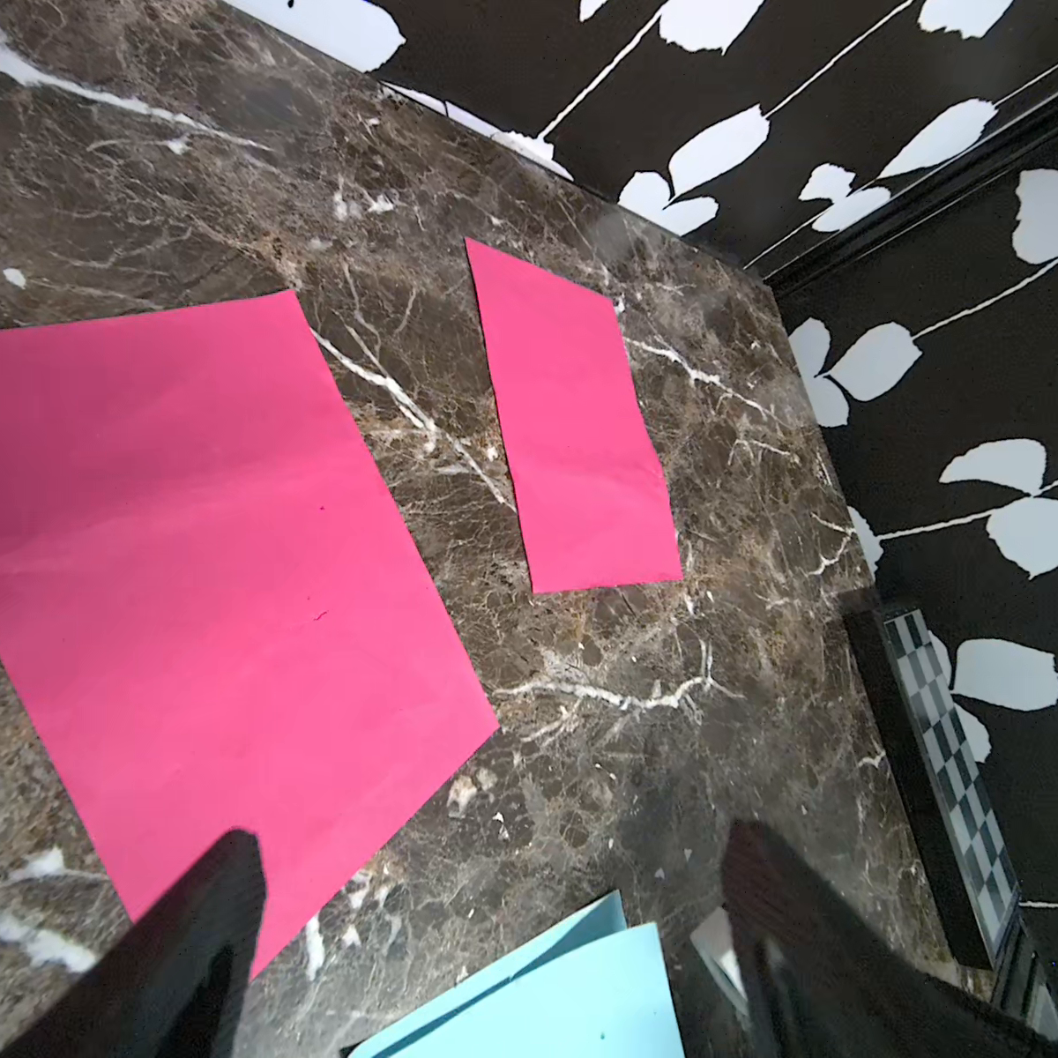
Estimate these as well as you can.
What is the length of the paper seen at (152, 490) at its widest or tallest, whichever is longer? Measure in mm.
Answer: 208 mm
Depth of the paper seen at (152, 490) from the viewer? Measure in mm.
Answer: 208 mm
